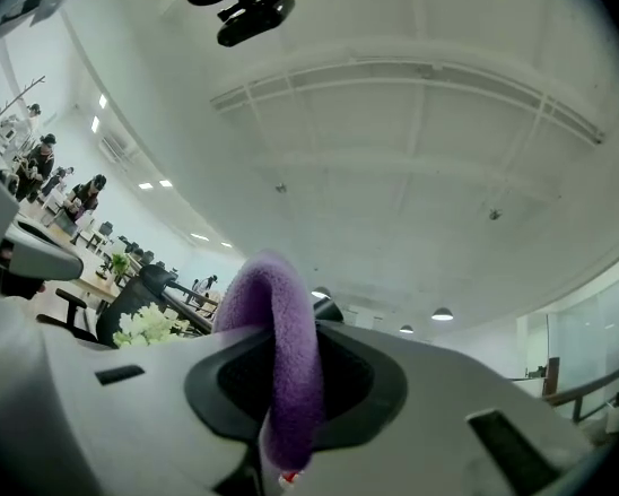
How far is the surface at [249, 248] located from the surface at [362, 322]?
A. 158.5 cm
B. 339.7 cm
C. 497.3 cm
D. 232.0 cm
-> C.
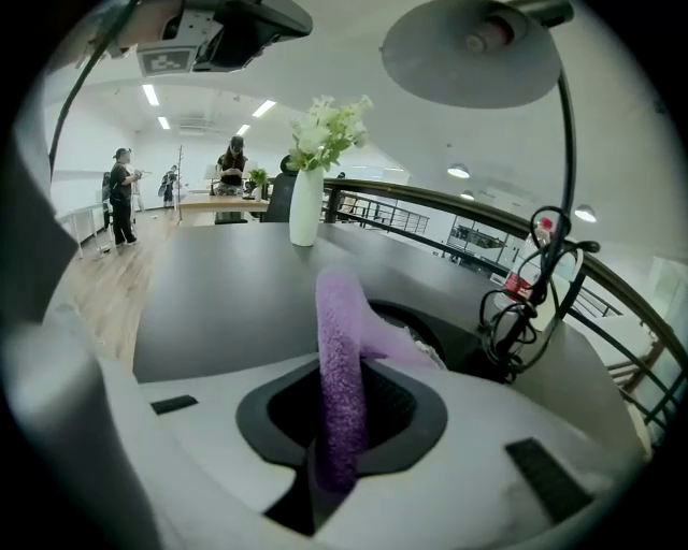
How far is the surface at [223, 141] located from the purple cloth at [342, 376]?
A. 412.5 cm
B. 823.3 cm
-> B.
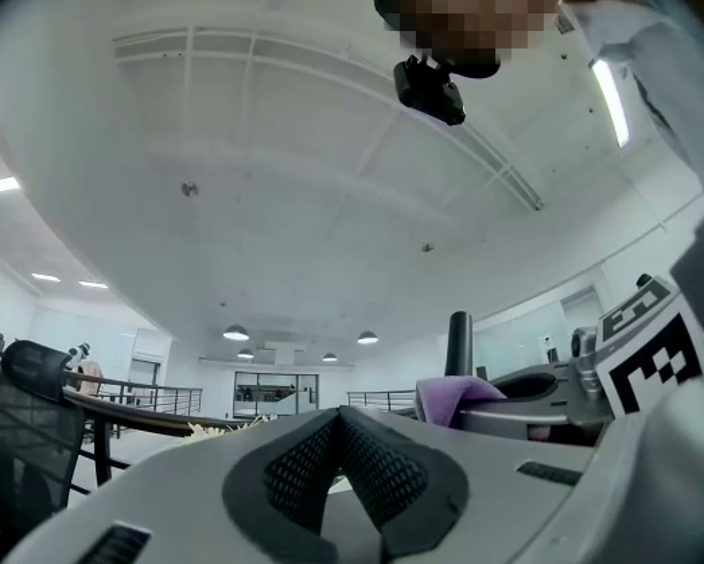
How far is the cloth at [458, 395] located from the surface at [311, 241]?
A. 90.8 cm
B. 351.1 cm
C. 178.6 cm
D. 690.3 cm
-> B.
